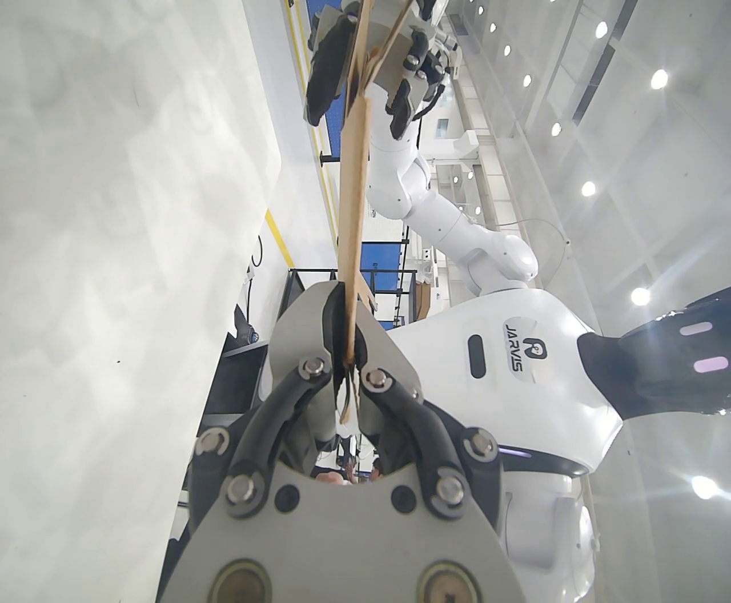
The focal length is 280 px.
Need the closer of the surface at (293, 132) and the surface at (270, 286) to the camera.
the surface at (270, 286)
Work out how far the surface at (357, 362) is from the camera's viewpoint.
approx. 0.11m
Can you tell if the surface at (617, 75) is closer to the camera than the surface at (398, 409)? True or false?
false
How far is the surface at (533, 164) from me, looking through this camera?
approx. 4.37m
